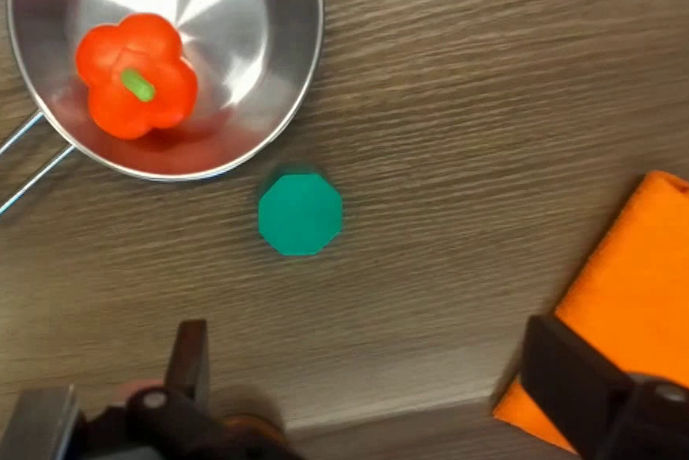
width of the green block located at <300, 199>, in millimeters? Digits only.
39

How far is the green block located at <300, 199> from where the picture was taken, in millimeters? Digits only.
271

